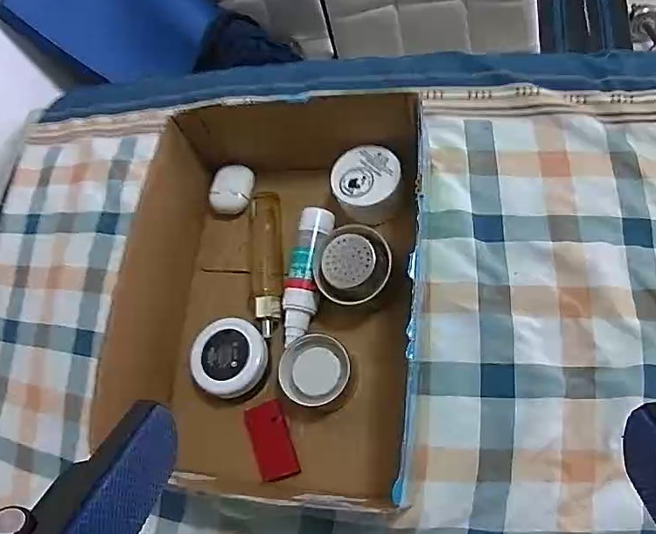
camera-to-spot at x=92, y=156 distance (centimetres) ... 68.9
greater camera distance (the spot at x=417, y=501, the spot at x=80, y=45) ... spot at x=80, y=45
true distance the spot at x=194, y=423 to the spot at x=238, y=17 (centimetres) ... 91.0
